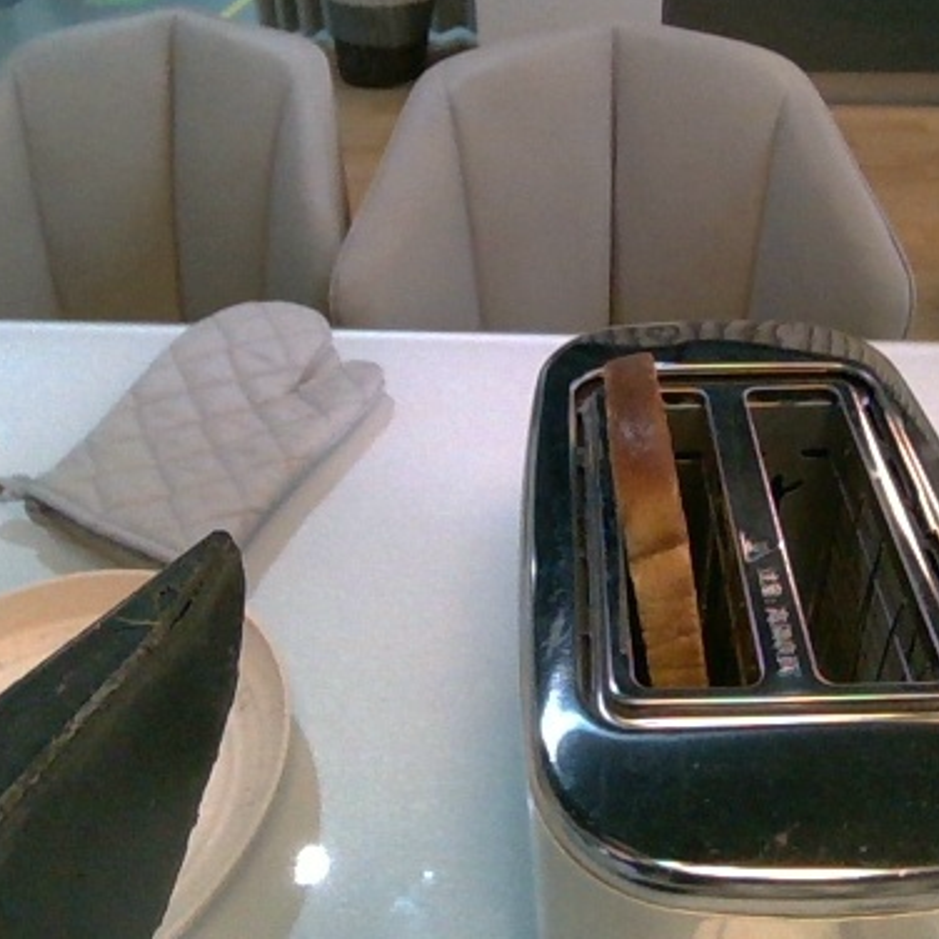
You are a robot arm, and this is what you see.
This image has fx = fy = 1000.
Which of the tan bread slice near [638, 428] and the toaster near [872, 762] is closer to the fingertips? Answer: the toaster
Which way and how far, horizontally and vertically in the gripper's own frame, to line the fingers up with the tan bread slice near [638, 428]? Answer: 1.4 cm right, then 11.8 cm down
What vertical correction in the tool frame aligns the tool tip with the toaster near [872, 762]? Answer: 15.4 cm down
